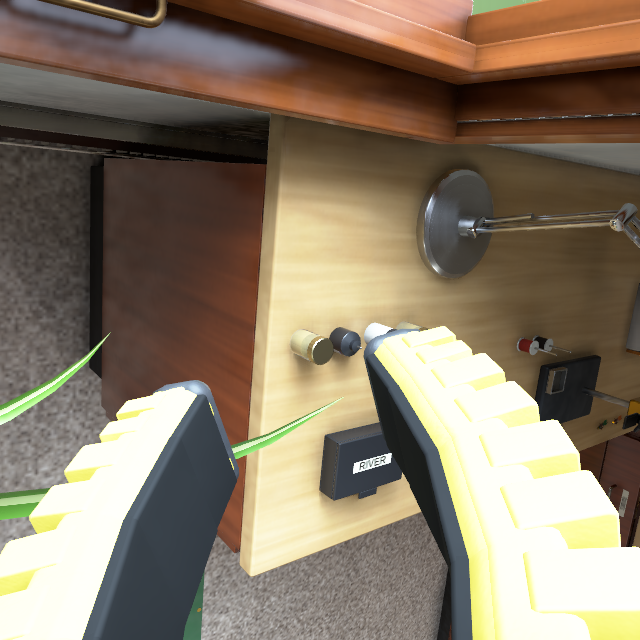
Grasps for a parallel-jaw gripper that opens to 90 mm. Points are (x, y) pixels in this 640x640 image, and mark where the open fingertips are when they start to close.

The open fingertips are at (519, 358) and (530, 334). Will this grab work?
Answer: Yes

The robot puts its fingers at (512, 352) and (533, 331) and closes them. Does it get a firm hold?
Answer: Yes

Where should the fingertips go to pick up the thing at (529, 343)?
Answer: [[520, 356], [527, 333]]

